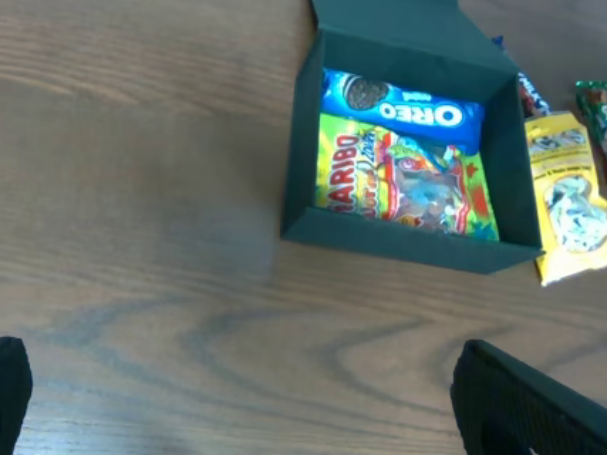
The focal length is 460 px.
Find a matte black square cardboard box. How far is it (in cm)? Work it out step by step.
Position in the image: (397, 34)
Edges: (294, 96), (522, 117)
Apparent size = √((522 - 294)² + (117 - 96)²) = 229 px
True size ≈ 20.9 cm
Depth = focal length · true size / apparent size = 460 · 20.9 / 229 = 42.0 cm
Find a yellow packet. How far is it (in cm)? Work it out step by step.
Position in the image: (590, 239)
Edges: (548, 117), (594, 268)
Apparent size = √((594 - 548)² + (268 - 117)²) = 158 px
True size ≈ 15.9 cm
Depth = focal length · true size / apparent size = 460 · 15.9 / 158 = 46.3 cm
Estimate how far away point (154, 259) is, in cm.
39.0
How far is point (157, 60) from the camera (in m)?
0.469
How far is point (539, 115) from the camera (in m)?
0.492
